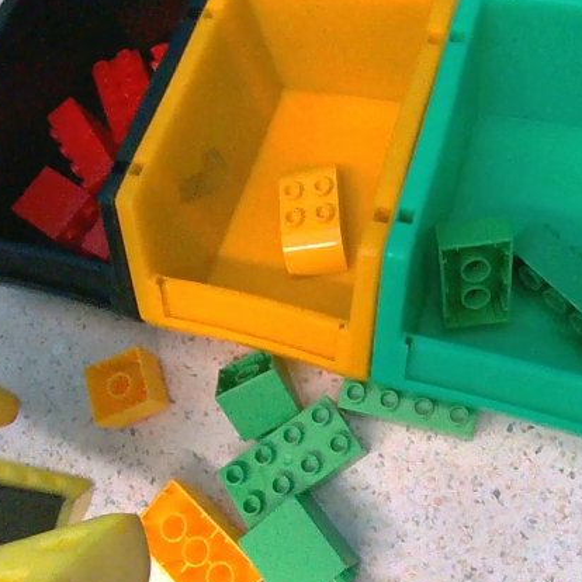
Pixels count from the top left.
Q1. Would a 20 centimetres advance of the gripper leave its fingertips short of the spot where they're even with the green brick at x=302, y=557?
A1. No

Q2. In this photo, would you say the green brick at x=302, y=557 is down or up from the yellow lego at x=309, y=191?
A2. Down

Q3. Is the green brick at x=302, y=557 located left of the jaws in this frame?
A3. Yes

